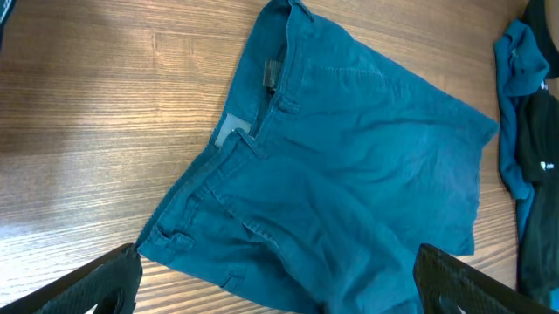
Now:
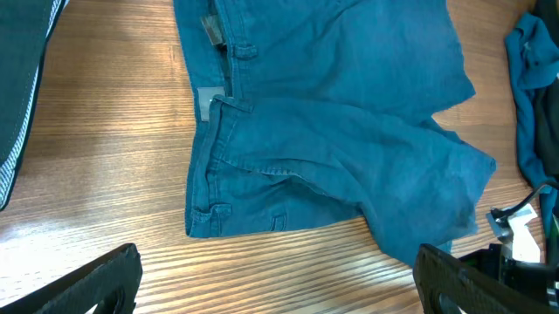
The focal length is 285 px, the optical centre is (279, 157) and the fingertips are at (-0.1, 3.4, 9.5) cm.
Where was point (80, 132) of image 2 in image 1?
[47, 125]
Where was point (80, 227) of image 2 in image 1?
[46, 231]
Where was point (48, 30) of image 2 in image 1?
[3, 9]
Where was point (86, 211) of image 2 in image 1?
[52, 214]
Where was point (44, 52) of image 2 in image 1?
[1, 32]
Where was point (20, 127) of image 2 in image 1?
out of view
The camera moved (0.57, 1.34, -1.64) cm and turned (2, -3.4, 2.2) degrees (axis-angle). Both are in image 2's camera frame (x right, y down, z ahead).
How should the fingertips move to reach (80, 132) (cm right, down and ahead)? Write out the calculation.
Same point in image 1: (47, 125)
Lens distortion: small, but there's too little parallax to triangulate reliably
Depth by eye: about 27.2 cm
Right of the camera: about -19.3 cm
Down from the camera: about -2.5 cm
From the fingertips = (right, down, depth) - fingertips = (-19.3, -2.5, 27.2) - (-0.1, 3.4, 9.5) = (-19.2, -5.9, 17.7) cm
Between the fingers? no
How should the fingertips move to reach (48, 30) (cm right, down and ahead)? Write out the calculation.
Same point in image 1: (3, 9)
Lens distortion: small, but there's too little parallax to triangulate reliably
Depth by eye: about 19.1 cm
Right of the camera: about -15.7 cm
Down from the camera: about -8.7 cm
From the fingertips = (right, down, depth) - fingertips = (-15.7, -8.7, 19.1) - (-0.1, 3.4, 9.5) = (-15.6, -12.1, 9.6) cm
Between the fingers? no
